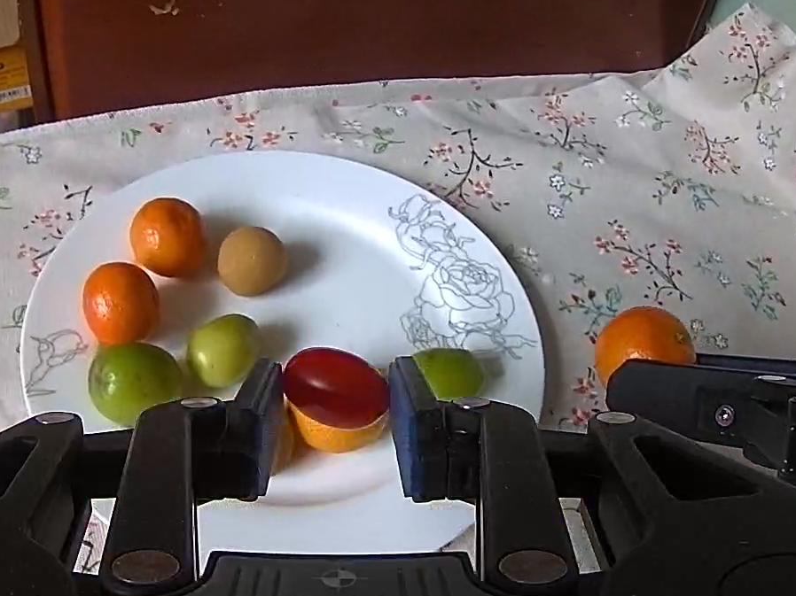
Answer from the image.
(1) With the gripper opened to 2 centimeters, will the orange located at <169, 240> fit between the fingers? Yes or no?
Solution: No
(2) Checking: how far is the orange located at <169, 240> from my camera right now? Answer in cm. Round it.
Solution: 26 centimeters
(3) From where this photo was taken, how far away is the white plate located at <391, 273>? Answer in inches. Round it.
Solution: 12 inches
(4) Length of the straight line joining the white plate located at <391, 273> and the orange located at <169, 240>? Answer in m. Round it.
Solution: 0.10 meters
